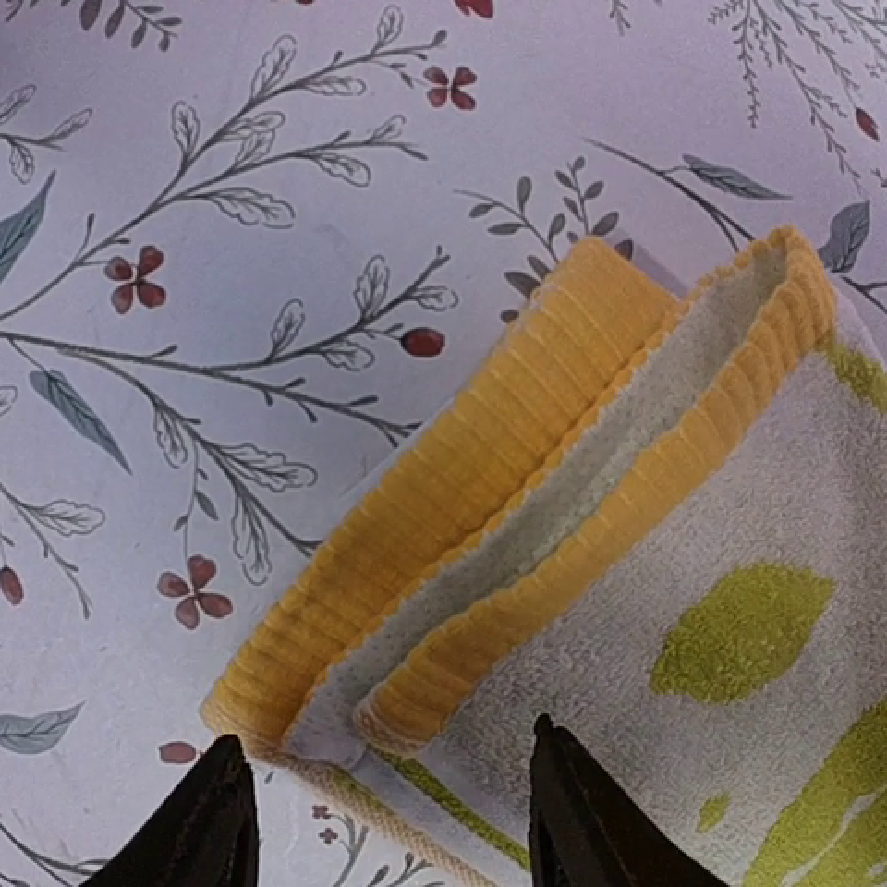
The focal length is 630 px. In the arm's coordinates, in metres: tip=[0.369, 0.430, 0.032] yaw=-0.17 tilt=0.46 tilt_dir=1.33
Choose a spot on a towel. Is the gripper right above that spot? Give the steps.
Towel: pixel (669, 536)
Where the gripper would land: (391, 750)
Gap right in the picture: about 0.046 m
Gap up in the picture: about 0.035 m
Picture right, in the arm's axes = (cos(yaw), sin(yaw)) = (cos(-0.17), sin(-0.17)) = (0.986, -0.169)
Picture up, in the arm's axes = (-sin(yaw), cos(yaw)) = (0.169, 0.986)
Move = gap right * picture right + gap up * picture up = 0.046 * (0.986, -0.169) + 0.035 * (0.169, 0.986) = (0.051, 0.027) m
New position = tip + move = (0.369, 0.430) + (0.051, 0.027) = (0.420, 0.457) m
Length of the move = sqrt(0.051^2 + 0.027^2) = 0.058 m
Lined up (within 0.02 m)? 0.058 >= 0.02, so no
